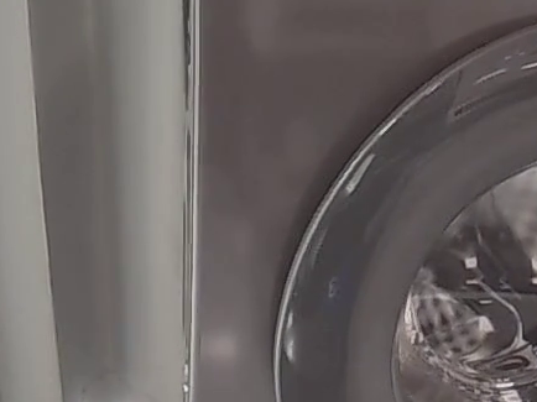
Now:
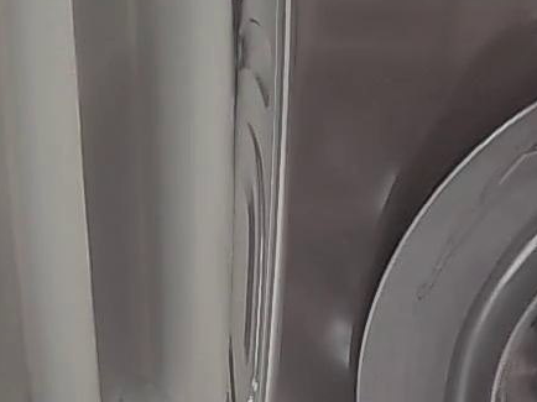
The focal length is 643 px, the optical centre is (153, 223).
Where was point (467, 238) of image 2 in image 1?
[370, 223]
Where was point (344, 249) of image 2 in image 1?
[257, 243]
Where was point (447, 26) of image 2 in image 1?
[350, 22]
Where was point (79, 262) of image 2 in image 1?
[38, 254]
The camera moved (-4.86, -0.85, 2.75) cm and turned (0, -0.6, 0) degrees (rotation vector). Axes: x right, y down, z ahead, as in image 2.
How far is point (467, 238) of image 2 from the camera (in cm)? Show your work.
Same point in image 1: (370, 223)
Lens distortion: too large to triangulate
Estimated depth ≈ 37.1 cm
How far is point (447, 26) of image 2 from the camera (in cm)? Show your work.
Same point in image 1: (350, 22)
Lens distortion: too large to triangulate
Estimated depth ≈ 36.1 cm
